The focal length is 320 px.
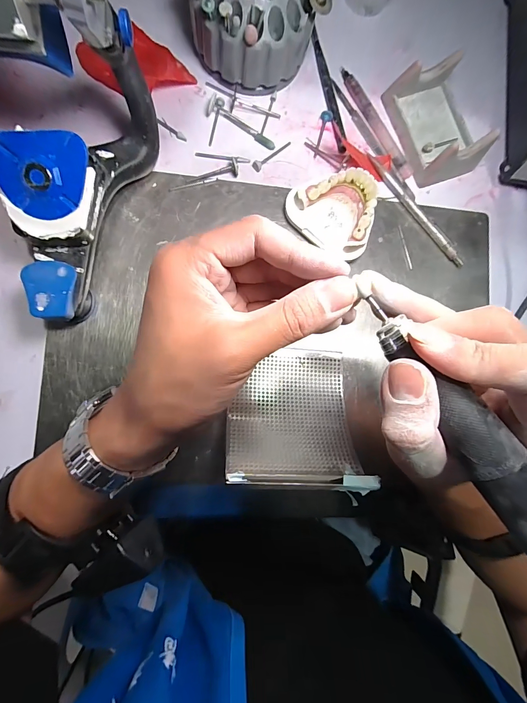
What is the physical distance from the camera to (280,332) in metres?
0.14

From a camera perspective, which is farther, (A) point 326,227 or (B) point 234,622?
(A) point 326,227

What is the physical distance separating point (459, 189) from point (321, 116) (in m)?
0.16

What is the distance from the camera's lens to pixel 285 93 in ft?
0.99

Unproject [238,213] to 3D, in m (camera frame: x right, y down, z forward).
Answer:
(-0.023, -0.123, 0.283)

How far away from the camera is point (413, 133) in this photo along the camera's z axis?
0.30 metres

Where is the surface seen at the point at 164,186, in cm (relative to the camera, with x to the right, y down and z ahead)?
(-8.7, -14.5, 27.9)

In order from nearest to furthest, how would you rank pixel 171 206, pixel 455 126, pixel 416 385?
pixel 416 385, pixel 171 206, pixel 455 126

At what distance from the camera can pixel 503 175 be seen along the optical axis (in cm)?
31.1

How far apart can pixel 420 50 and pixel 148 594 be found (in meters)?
0.67

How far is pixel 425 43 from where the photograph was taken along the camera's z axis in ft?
1.07

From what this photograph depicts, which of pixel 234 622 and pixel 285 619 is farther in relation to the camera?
pixel 285 619

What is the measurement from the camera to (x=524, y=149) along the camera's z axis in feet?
0.97

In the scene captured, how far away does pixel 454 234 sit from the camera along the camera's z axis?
0.31 meters

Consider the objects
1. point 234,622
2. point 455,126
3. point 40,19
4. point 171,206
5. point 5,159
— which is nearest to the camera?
point 40,19

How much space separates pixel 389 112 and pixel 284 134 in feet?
0.36

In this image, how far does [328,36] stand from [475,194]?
209mm

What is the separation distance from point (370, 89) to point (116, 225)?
10.90 inches

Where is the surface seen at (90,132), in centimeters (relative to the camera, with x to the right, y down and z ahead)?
(-15.2, -19.2, 27.8)

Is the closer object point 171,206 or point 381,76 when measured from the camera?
point 171,206

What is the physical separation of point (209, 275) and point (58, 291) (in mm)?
146

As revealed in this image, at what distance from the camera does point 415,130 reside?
305mm

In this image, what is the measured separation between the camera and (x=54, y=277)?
0.22m
